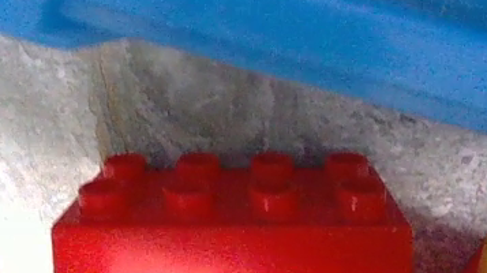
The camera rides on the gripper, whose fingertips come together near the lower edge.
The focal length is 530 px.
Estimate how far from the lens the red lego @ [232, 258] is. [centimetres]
9.4 cm.
